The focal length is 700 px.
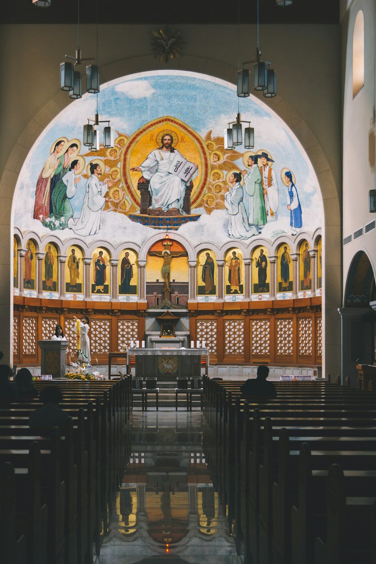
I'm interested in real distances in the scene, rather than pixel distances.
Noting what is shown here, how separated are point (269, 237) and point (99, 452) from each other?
1612 cm

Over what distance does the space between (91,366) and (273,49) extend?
35.5 feet

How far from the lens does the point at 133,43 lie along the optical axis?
62.2ft

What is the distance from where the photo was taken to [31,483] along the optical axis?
451 cm

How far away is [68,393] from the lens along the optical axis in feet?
38.4

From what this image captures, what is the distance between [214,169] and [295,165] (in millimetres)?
3757

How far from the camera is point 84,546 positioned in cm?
569

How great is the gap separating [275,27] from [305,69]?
139cm

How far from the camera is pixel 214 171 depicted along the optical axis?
976 inches

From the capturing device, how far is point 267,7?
61.4 feet

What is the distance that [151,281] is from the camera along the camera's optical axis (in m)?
25.8

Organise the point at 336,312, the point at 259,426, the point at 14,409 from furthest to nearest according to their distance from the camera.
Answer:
the point at 336,312 > the point at 14,409 > the point at 259,426

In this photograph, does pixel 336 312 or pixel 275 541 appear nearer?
pixel 275 541

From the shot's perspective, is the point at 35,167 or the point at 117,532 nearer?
the point at 117,532

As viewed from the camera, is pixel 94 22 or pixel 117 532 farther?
pixel 94 22

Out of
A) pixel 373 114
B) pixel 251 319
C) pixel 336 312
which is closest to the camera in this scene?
pixel 373 114

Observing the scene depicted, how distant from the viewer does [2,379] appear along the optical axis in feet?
32.5

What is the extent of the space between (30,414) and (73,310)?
16.4 m

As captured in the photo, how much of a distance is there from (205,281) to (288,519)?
806 inches

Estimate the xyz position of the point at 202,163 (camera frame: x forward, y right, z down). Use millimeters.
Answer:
(24766, 496, -4188)

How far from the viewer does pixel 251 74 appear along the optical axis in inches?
767

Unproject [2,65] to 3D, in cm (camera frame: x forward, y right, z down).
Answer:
(1869, -499, -581)

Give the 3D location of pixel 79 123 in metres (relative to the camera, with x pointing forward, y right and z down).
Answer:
(21.87, -3.41, -4.97)
